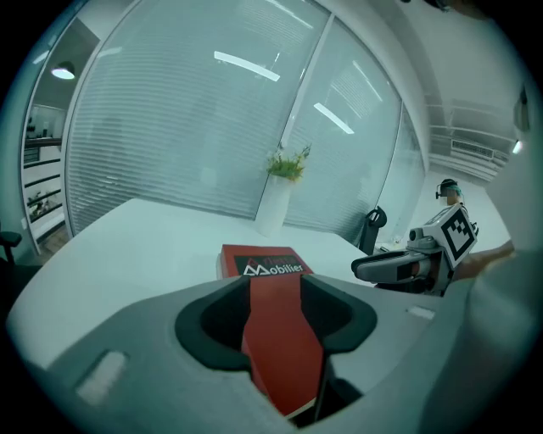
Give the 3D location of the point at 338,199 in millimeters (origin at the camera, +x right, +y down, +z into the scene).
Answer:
(460, -108, 824)

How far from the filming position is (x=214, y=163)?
479 mm

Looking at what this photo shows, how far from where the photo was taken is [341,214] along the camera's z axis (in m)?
0.888

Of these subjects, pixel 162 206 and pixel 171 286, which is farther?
pixel 162 206

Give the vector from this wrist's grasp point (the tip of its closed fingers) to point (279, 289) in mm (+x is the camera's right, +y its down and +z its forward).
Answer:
(3, 62, 72)

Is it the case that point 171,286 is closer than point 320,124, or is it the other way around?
point 171,286

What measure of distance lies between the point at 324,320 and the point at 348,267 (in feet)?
1.748

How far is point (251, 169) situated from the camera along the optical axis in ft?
1.798

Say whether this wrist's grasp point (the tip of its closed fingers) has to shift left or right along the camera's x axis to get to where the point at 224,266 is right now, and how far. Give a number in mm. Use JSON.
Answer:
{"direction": "left", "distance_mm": 82}

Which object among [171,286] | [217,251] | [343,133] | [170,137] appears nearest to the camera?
[171,286]

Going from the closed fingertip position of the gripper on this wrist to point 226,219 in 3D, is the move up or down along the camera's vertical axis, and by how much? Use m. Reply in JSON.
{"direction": "up", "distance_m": 0.033}

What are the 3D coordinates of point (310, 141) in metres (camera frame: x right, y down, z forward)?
(0.194, -0.379, 0.593)

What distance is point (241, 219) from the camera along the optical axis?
0.584 metres

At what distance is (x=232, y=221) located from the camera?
522 millimetres

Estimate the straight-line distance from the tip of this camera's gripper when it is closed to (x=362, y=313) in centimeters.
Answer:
7.7

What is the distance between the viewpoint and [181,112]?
0.351m

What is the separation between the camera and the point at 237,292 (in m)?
0.073

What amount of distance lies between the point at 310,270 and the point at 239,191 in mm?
449

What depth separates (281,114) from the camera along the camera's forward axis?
49.1 cm

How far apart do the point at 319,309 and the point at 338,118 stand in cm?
87.9

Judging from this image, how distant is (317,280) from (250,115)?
0.608 metres

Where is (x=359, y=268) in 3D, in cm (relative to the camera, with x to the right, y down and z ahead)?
(12.9, 7.9, 16.1)

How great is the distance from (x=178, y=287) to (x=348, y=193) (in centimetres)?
101.2

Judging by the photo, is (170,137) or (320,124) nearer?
(170,137)

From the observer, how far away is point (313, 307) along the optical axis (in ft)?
0.243

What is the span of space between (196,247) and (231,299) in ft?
0.977

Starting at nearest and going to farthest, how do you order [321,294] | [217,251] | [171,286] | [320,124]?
[321,294], [171,286], [217,251], [320,124]
